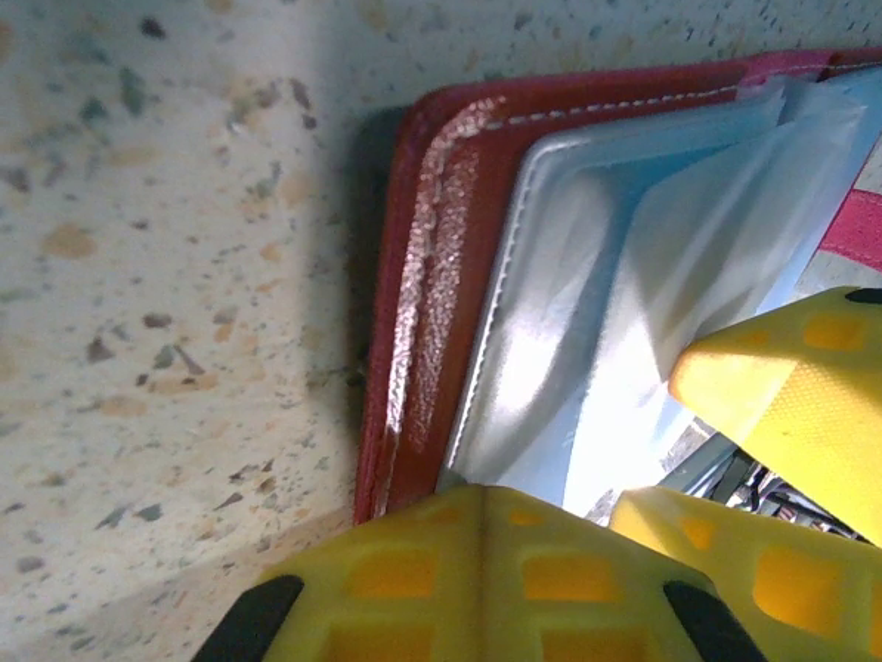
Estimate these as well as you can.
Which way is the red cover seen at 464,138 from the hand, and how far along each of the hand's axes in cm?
0.2 centimetres to the left, then 6.2 centimetres up, then 1.2 centimetres back

